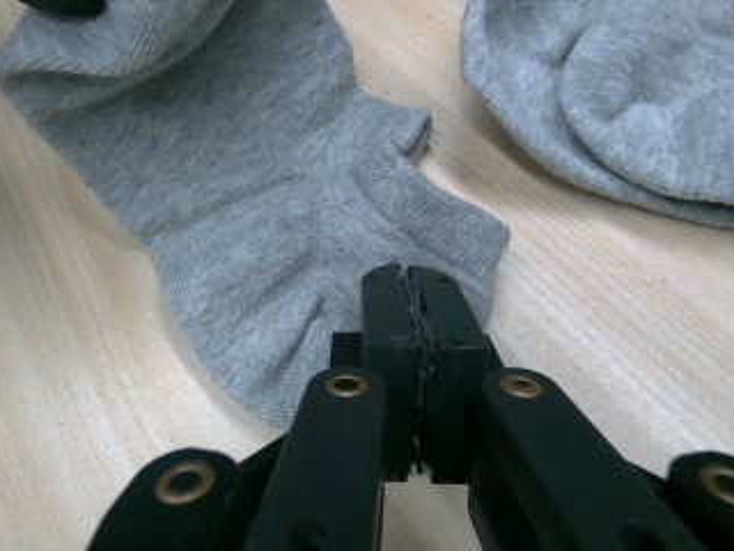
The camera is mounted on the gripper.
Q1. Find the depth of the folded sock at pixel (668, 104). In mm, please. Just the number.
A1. 131

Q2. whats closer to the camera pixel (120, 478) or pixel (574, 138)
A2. pixel (120, 478)

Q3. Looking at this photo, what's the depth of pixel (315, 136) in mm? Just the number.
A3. 127

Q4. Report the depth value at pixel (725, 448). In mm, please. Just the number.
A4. 101

